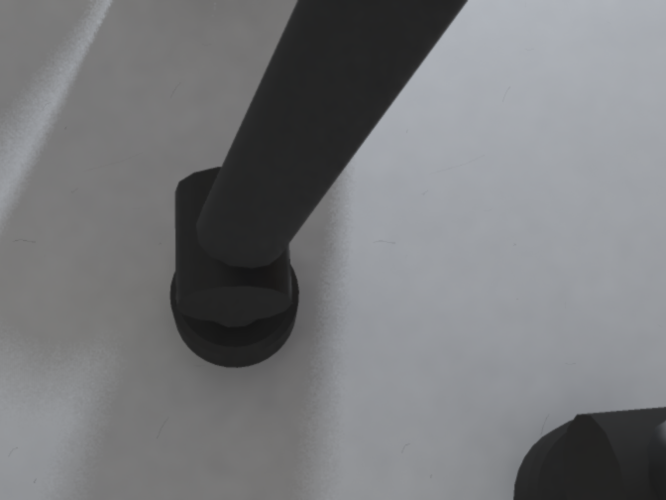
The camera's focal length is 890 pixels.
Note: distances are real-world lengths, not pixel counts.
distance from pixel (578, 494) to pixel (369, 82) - 25.4cm.
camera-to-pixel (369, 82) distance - 26.5cm.
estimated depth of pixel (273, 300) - 42.2cm.
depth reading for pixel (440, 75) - 60.4cm.
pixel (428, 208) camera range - 56.7cm.
